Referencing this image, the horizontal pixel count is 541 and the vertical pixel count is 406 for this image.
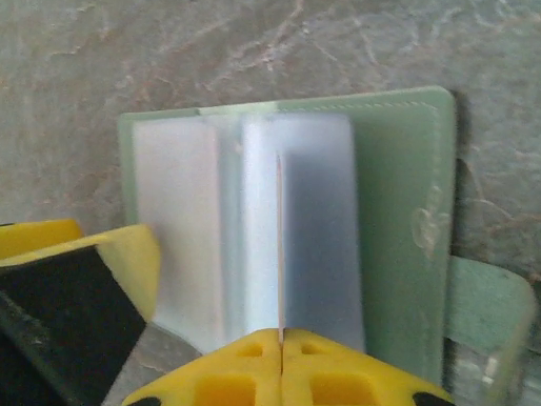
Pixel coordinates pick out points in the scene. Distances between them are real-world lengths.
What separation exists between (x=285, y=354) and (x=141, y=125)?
5.51 inches

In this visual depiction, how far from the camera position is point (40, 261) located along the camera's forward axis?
131 mm

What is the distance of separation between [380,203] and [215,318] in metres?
0.086

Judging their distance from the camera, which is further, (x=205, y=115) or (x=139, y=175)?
(x=139, y=175)

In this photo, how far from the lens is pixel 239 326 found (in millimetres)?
155

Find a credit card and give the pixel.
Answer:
[280, 261]

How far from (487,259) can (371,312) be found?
0.127 ft

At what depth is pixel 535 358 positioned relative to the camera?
0.301 feet

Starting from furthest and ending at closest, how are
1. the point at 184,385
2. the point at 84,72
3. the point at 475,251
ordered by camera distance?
1. the point at 84,72
2. the point at 475,251
3. the point at 184,385

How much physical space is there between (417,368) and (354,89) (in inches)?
3.17

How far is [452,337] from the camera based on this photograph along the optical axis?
0.345 feet

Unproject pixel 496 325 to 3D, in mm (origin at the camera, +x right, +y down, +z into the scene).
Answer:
(54, 29, 97)

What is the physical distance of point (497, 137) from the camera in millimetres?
92

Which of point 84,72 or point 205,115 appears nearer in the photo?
point 205,115

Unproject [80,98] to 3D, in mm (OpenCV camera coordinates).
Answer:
(-118, -65, 256)

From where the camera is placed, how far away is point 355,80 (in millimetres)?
117

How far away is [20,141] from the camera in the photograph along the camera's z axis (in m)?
0.353

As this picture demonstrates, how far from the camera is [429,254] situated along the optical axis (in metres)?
0.107
